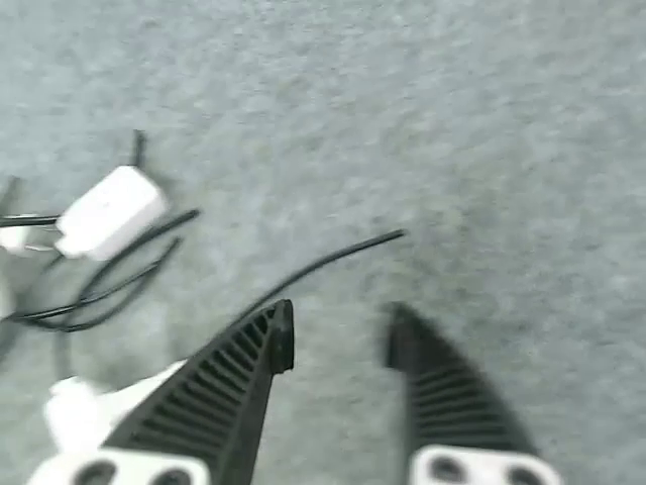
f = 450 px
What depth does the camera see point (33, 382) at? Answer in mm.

238 millimetres

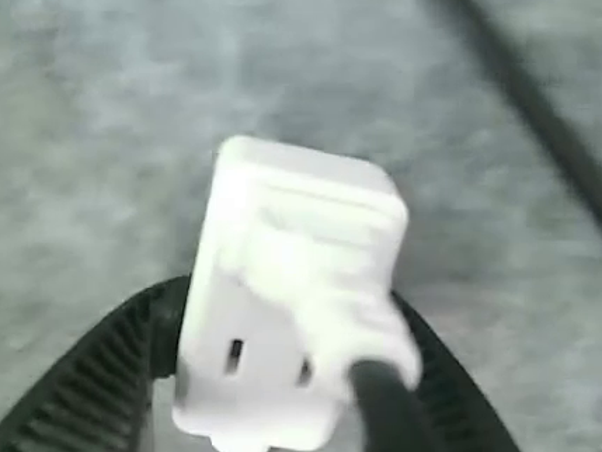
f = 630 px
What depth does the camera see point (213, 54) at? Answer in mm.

102 millimetres

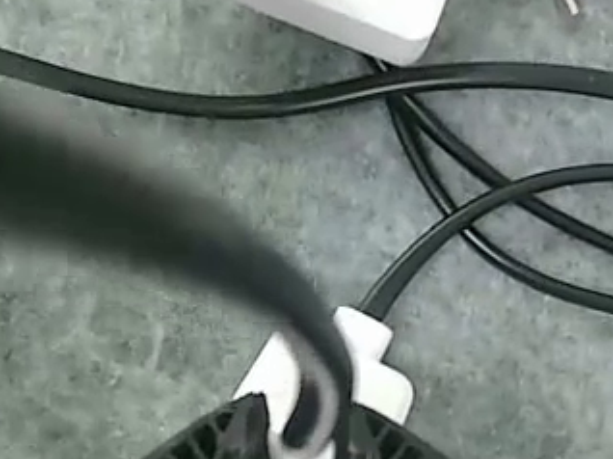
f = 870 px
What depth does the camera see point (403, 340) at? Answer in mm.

170 millimetres

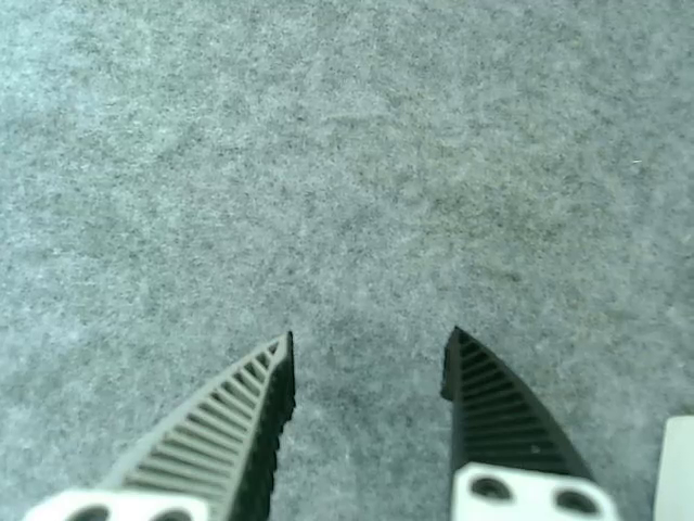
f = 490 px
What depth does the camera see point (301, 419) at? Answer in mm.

163 millimetres

